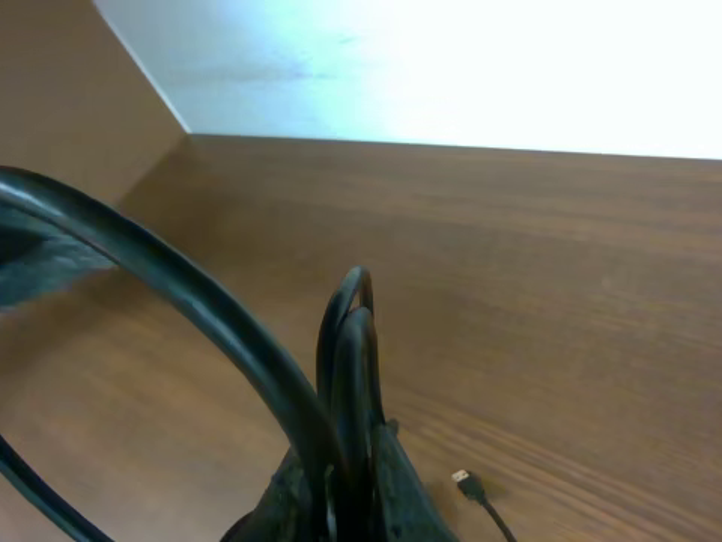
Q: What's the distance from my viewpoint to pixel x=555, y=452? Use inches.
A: About 16.2 in.
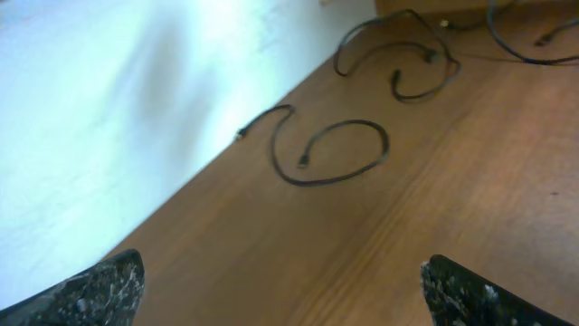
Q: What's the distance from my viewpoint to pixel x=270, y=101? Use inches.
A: About 28.6 in.
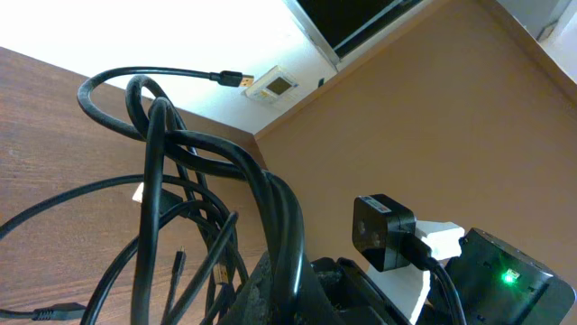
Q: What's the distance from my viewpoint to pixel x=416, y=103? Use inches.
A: About 33.5 in.
